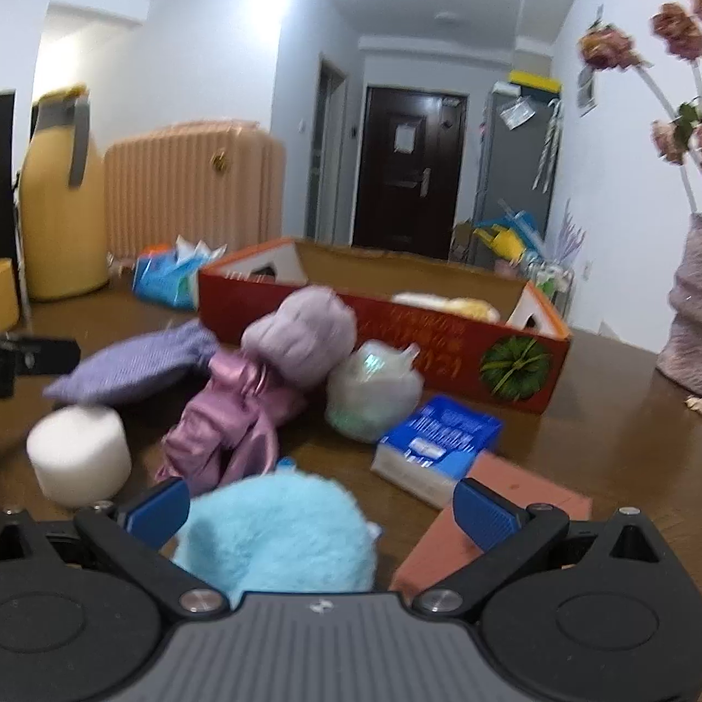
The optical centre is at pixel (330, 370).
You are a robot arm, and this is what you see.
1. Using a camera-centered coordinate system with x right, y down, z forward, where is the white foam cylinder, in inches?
(-4.9, 1.5, 7.0)
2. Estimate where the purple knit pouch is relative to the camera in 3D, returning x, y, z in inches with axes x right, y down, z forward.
(-4.8, -0.6, 10.0)
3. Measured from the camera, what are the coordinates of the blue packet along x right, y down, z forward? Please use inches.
(2.5, 1.3, 8.8)
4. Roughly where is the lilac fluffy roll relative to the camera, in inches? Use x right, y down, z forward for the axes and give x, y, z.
(-0.5, -1.3, 9.1)
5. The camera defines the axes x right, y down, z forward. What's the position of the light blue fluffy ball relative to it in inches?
(-0.7, 2.2, 5.6)
